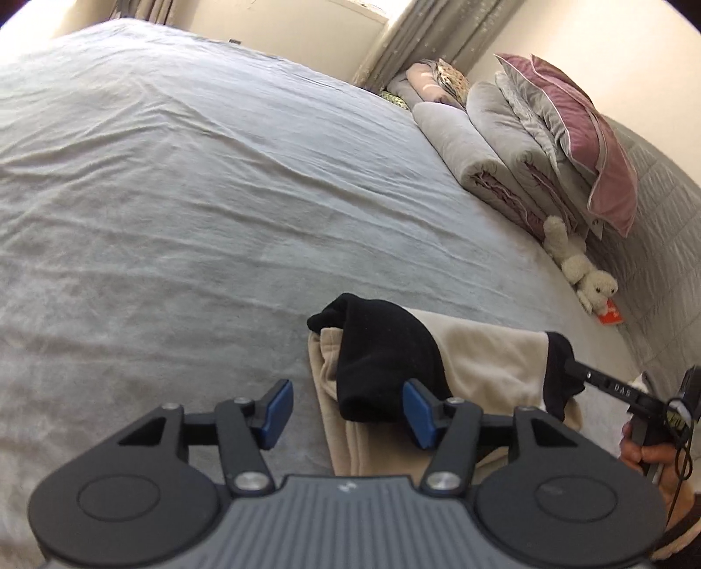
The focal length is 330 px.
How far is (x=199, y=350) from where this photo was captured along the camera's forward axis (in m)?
0.206

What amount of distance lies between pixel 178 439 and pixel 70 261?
21.8 cm

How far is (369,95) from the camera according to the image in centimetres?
119.3

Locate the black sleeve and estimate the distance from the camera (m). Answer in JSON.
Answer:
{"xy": [381, 350], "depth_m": 0.213}

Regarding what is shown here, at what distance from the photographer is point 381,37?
1656mm

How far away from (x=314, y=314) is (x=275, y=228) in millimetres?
113

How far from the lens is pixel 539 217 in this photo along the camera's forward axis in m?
0.870

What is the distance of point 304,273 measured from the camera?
31.1 cm

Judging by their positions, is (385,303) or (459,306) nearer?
(385,303)

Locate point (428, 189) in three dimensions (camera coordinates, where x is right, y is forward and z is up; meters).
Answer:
(0.172, 0.657, 0.257)

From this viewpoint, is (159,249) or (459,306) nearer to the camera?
(159,249)

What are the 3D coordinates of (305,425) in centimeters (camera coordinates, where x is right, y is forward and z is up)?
(-2.9, 21.5, -7.9)

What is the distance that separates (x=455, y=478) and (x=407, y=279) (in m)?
0.338

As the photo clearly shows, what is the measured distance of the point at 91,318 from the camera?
17.3cm

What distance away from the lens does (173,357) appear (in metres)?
0.192

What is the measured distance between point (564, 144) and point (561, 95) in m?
0.204

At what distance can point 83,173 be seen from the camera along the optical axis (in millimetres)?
240

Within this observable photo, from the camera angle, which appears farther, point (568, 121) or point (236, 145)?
point (568, 121)
